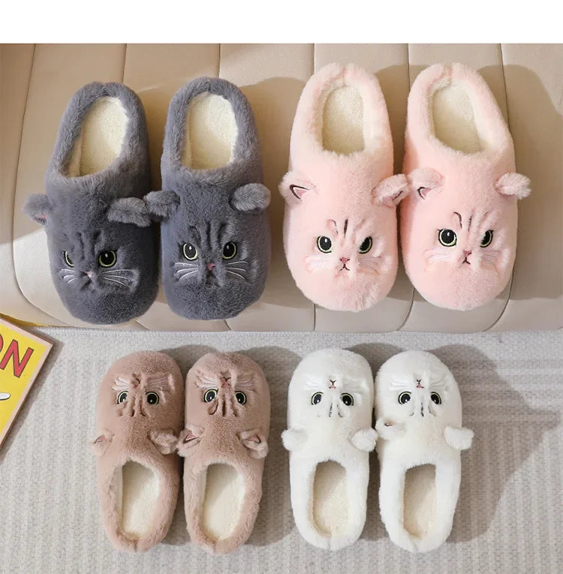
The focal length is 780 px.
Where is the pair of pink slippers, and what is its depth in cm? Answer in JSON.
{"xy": [431, 190], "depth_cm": 86.7}
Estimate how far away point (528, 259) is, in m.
0.935
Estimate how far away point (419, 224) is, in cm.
88.0
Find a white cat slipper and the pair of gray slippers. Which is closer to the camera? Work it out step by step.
White cat slipper: at (329, 445), depth: about 95.9 cm
Pair of gray slippers: at (131, 213), depth: about 85.2 cm
Depths: 85.2 < 95.9
Answer: pair of gray slippers
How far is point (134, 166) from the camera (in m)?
0.878
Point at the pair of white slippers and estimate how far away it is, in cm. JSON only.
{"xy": [397, 439], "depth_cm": 96.7}
